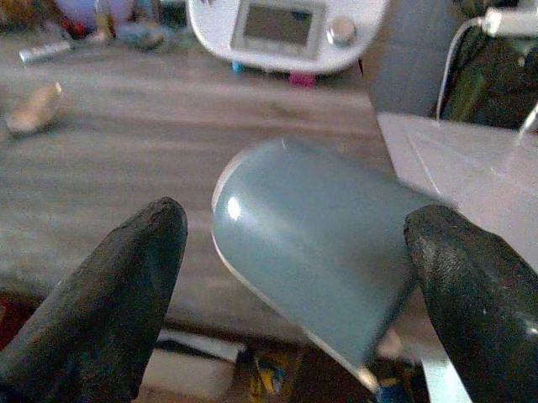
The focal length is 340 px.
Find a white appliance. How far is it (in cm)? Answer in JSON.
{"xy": [318, 37], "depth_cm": 47.1}
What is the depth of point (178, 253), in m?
0.091
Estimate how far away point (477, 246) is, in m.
0.072
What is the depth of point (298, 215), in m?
0.126
